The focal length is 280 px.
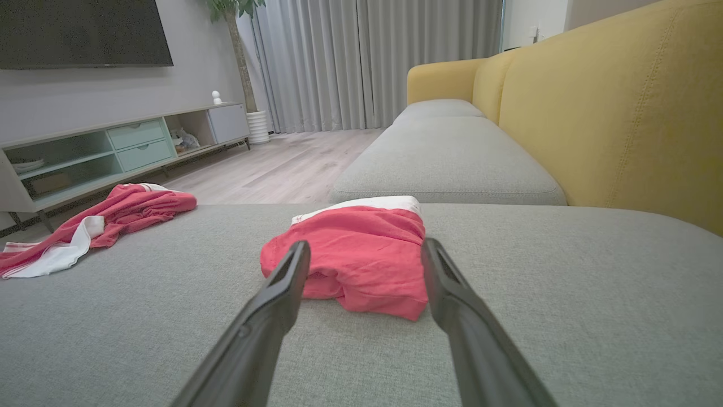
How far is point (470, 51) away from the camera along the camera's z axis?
3101mm

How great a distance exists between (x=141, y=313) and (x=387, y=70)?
3717 mm

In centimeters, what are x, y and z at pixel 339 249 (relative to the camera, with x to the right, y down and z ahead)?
(-2.2, 2.3, 27.4)

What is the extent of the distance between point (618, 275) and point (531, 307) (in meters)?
0.109

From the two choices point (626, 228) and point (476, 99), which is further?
point (476, 99)

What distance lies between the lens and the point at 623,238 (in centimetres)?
32.5

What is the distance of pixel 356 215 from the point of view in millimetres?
299

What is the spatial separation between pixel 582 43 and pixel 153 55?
293.9 centimetres

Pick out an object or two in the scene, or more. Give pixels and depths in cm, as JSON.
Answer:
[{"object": "white waistband", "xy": [399, 203], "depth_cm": 33.8}]

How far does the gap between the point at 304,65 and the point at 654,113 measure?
3863mm

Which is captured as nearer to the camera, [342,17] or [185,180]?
[185,180]

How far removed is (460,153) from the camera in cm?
76.9

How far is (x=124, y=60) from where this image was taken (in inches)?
79.84

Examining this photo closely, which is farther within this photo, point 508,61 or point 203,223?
point 508,61

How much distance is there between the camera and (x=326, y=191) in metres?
1.701

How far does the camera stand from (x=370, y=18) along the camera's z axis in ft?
10.428

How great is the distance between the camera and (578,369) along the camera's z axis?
0.188 metres

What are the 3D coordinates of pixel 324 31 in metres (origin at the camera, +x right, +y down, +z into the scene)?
(-0.455, -2.367, 3.344)
